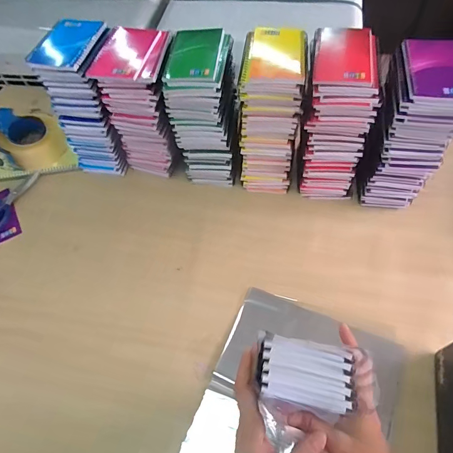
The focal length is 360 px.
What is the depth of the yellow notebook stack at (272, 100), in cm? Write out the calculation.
Opposite edges: (276, 27), (264, 192)
Physical size ≈ 29.1 cm
Size in pixels = √((276 − 264)² + (192 − 27)²) = 165 px
Depth = focal length × physical size ÷ size in pixels = 360 × 29.1 ÷ 165 = 63.5 cm
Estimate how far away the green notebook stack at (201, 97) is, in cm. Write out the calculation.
Opposite edges: (198, 29), (198, 183)
Physical size ≈ 28.0 cm
Size in pixels = 183 − 29 = 154 px
Depth = focal length × physical size ÷ size in pixels = 360 × 28.0 ÷ 154 = 65.5 cm
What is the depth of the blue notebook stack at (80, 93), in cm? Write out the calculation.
Opposite edges: (64, 19), (84, 171)
Physical size ≈ 29.3 cm
Size in pixels = √((84 − 64)² + (171 − 19)²) = 153 px
Depth = focal length × physical size ÷ size in pixels = 360 × 29.3 ÷ 153 = 68.9 cm
